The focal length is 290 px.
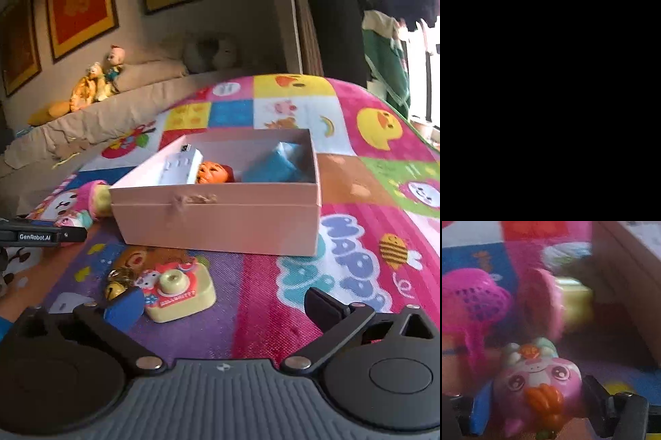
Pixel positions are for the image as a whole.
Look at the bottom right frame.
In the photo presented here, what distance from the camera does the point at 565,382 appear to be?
124 millimetres

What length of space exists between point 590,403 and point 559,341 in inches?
4.15

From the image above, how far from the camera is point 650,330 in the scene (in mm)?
206

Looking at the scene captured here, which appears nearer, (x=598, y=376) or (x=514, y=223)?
(x=598, y=376)

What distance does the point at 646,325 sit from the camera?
0.696 feet

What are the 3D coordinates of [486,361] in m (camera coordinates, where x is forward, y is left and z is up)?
(0.203, 0.047, -0.023)

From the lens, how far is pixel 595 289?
27.9 cm

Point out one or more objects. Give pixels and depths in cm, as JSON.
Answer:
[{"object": "pink owl-like toy", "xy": [536, 389], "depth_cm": 12.0}, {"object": "pink toy sieve", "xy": [469, 305], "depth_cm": 22.7}, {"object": "pink-and-yellow cup toy", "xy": [559, 305], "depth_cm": 18.7}]

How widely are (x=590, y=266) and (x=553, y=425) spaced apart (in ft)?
0.761

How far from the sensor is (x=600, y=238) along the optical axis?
11.49 inches

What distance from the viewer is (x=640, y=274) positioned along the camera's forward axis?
209 mm

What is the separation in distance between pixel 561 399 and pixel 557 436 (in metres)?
0.050

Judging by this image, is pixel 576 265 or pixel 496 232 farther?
pixel 496 232

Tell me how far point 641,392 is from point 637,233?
6.16 inches

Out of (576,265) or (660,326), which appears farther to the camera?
(576,265)

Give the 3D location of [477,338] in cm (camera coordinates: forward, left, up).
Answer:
(21.9, 5.8, -0.7)

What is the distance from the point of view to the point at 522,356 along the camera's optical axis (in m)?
0.140

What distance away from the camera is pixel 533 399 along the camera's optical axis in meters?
0.118
